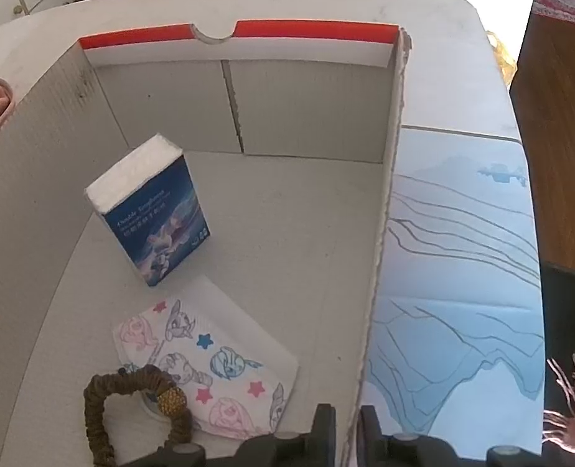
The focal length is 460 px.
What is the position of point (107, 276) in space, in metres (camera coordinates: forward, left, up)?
(0.280, 0.116, -0.024)

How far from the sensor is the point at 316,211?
28.9cm

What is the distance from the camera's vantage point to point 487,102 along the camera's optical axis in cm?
34.4

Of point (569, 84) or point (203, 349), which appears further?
point (569, 84)

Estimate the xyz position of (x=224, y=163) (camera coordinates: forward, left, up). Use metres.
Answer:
(0.325, 0.045, 0.050)

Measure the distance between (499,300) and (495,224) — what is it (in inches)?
2.16

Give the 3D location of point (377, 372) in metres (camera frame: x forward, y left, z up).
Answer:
(0.222, -0.045, -0.070)

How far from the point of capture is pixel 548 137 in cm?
135.1

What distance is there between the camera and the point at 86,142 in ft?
0.976

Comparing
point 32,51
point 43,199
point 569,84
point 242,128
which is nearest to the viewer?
point 43,199

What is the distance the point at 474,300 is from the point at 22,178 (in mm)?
270

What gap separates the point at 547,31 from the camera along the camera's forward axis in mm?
1799

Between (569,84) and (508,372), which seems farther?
(569,84)

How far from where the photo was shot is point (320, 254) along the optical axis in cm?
26.9

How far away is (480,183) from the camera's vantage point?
0.953ft

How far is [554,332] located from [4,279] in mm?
600

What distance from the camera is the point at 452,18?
435 millimetres

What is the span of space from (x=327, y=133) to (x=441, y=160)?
82 mm

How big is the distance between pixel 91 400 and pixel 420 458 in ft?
0.623

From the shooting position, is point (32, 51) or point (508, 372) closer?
point (508, 372)

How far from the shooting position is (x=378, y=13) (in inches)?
17.57

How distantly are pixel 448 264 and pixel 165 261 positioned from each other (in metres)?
0.164

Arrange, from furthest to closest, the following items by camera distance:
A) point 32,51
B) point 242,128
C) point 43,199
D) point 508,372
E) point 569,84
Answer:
point 569,84 > point 32,51 > point 242,128 > point 43,199 > point 508,372
